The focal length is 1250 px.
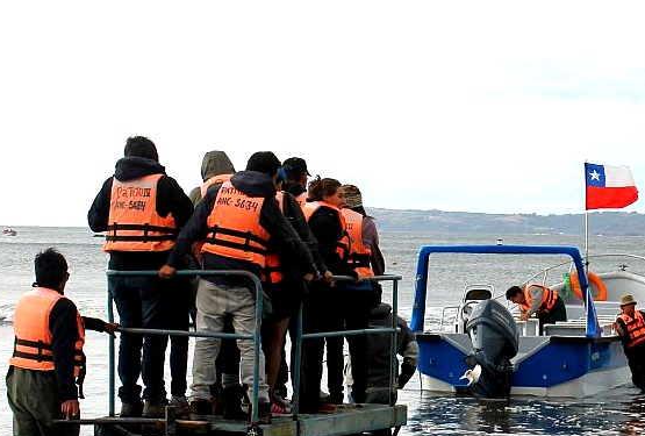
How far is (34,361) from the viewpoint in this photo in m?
8.12

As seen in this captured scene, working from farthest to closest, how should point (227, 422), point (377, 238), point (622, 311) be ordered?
point (622, 311), point (377, 238), point (227, 422)

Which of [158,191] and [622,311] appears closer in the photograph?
[158,191]

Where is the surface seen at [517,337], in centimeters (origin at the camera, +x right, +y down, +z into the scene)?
(278, 170, 1768)

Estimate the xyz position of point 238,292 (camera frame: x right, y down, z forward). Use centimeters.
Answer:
(-54, 49, 821)

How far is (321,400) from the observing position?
30.7 feet

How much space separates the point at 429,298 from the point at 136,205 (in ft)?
134

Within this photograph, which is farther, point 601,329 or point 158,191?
point 601,329

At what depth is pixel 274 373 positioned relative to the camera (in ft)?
28.6

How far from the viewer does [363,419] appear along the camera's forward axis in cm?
915

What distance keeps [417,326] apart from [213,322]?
9.47m

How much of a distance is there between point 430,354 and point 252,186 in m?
10.4

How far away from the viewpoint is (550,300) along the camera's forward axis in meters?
19.2

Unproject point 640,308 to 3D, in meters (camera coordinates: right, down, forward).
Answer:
(6.16, 1.75, 23.88)

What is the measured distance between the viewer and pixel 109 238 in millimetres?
8644

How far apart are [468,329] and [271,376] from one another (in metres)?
9.64

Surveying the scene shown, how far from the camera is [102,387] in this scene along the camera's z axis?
17293 millimetres

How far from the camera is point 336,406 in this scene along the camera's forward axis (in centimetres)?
949

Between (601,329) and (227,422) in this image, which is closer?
(227,422)

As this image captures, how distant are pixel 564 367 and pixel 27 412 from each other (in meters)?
10.7

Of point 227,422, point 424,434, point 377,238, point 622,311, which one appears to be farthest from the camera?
point 622,311

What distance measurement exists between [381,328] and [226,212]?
6.63ft

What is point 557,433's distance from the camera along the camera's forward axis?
14.4 meters
